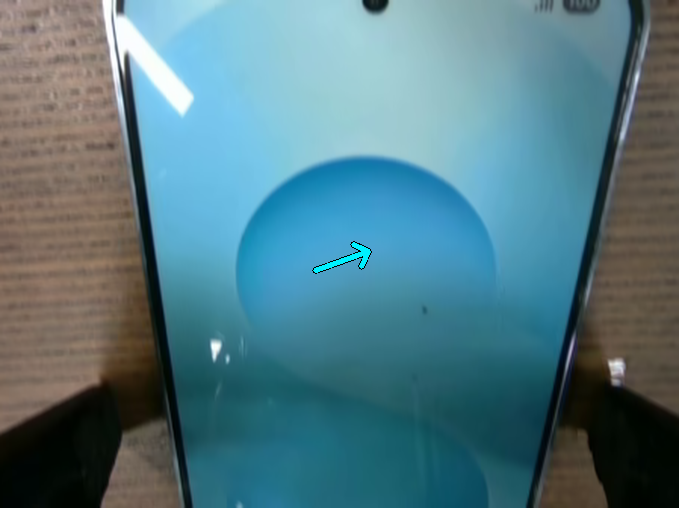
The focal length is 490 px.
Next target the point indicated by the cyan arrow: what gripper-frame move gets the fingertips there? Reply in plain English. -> 0.2 cm to the right, 3.5 cm up and 0.0 cm forward, relative to the hand.
